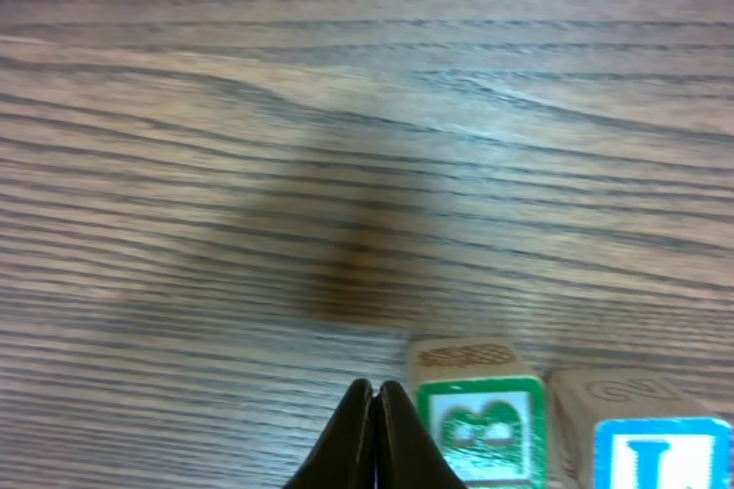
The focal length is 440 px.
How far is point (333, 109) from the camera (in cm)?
12.3
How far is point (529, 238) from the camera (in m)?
0.125
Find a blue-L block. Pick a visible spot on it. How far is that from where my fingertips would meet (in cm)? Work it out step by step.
Where the fingertips would meet: pixel (373, 404), depth ≈ 9.5 cm
Blue-L block: pixel (666, 453), depth ≈ 9.7 cm
Forward = object depth − fingertip depth = 9.7 − 9.5 = 0.2 cm
Right of the fingertips ≈ 6.5 cm
Down from the fingertips ≈ 1.2 cm
Straight-line distance = √(forward² + right² + down²) = √(0.2² + 6.5² + 1.2²) = 6.6 cm
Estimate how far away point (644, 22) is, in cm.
11.9
